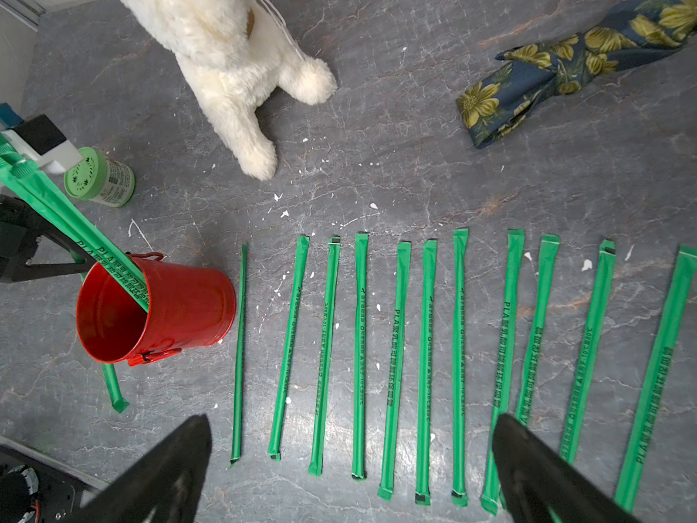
Calculate the distance from the point at (279, 269) to the point at (603, 162). [inches] Number only. -> 14
What's the depth of the point at (289, 480) in this frame? [inches] Number only. -> 13
Where along the depth axis is the point at (209, 87), counting from the camera? [inches] Number only. -> 11
How far is the point at (603, 162) from me, looking through this camera? [inches] Number only. -> 10
am i right that the point at (143, 194) is further from camera than the point at (34, 238)
Answer yes or no. -> Yes.
The point at (279, 269): more than 30 inches from the lens or not? Answer yes or no. -> No.
Please report the distance between the lens and the point at (107, 186). [inches] Number only. -> 16
distance the point at (289, 480) and the point at (143, 194)
[inches] Number only. -> 16
